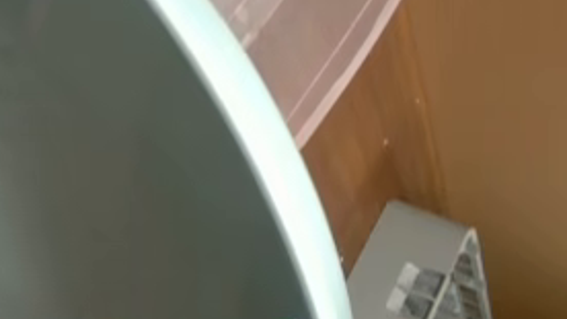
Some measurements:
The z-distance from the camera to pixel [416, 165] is 78.9 cm.
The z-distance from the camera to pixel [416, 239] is 70.6 cm.
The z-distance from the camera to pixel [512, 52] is 63.6 cm.
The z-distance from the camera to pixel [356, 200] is 68.1 cm.
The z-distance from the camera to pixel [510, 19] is 60.5 cm.
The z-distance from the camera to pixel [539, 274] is 92.9 cm.
